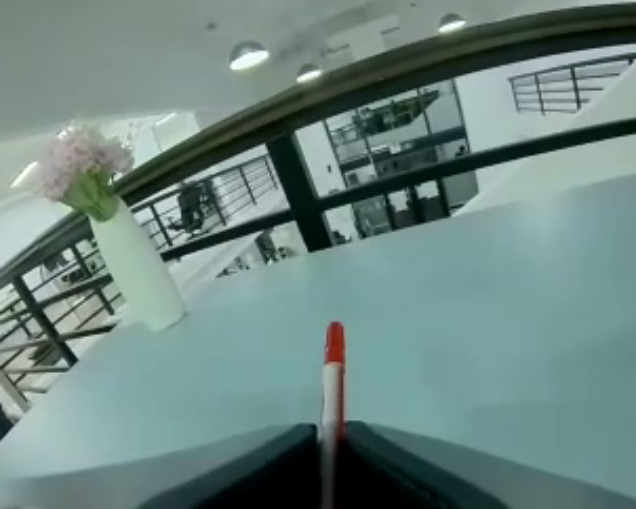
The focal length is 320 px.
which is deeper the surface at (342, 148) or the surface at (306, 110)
surface at (342, 148)

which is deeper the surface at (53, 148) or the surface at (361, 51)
surface at (361, 51)

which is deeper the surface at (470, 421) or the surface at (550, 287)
surface at (550, 287)

